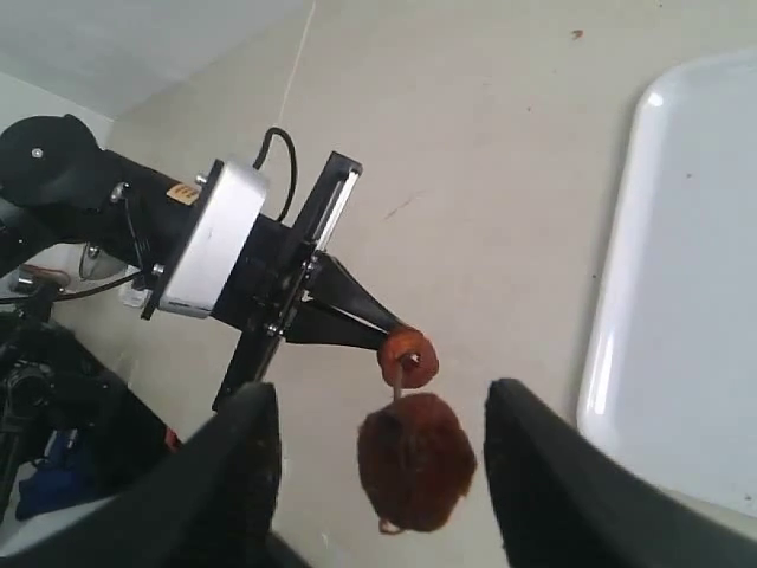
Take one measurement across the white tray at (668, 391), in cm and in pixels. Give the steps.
True size ≈ 26.6 cm
Edges: (667, 73), (667, 488)
Size in the image = 488 − 73 = 415 px
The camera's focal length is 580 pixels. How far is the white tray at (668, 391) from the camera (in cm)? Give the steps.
Distance = focal length × true size ÷ size in the image = 580 × 26.6 ÷ 415 = 37.2 cm
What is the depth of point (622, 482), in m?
0.079
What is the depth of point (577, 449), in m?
0.088
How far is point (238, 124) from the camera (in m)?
1.048
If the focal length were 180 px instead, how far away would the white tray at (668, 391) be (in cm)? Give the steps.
Distance = focal length × true size ÷ size in the image = 180 × 26.6 ÷ 415 = 11.5 cm
